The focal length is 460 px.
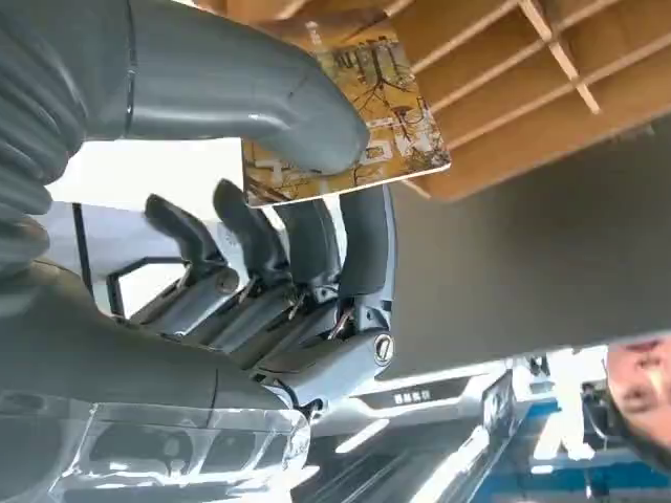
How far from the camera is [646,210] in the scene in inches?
9.92

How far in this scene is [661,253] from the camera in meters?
0.240

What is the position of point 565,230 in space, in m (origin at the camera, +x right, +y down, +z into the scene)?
(0.143, -0.013, 0.275)

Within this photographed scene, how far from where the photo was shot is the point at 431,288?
31.4 cm

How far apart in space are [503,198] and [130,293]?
3.649 m

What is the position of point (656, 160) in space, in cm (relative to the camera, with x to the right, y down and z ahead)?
(19.0, -5.4, 25.8)

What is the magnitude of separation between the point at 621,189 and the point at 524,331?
104 mm

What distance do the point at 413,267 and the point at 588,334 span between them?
0.124 metres

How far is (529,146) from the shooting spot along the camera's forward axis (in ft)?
0.649

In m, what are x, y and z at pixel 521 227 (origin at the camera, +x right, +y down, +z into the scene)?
(0.122, -0.015, 0.292)

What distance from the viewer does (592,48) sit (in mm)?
166

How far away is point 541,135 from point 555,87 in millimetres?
25

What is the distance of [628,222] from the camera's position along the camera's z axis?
0.837ft

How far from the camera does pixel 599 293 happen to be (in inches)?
9.86

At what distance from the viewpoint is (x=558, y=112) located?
0.625 feet

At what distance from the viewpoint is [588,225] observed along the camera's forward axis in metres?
0.268

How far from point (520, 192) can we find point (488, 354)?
112 millimetres

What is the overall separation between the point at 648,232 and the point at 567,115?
4.27 inches
